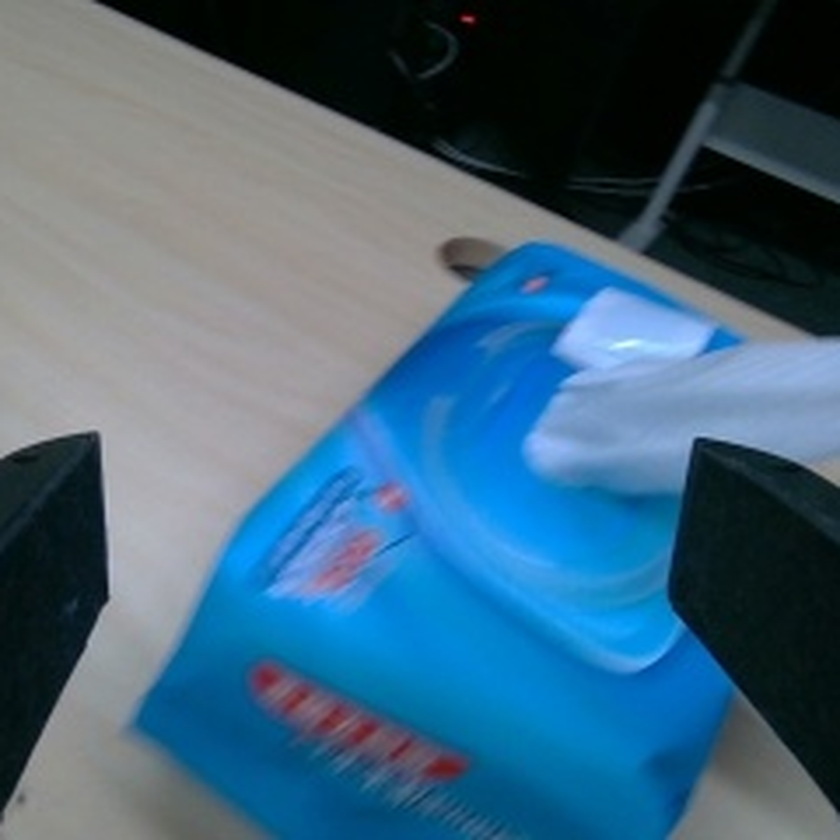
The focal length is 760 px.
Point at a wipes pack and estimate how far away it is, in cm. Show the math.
Position in the image: (442, 677)
Edges: (292, 469), (726, 704)
Size in the image = sqrt((726 - 292)**2 + (704 - 469)**2) = 494 px
Real size ~ 11.4 cm
Depth = focal length * real size / size in the image = 760 * 11.4 / 494 = 17.5 cm
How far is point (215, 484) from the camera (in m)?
0.267
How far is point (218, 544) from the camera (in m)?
0.250
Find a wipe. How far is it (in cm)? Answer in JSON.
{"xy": [813, 400], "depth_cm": 16.6}
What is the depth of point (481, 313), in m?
0.249
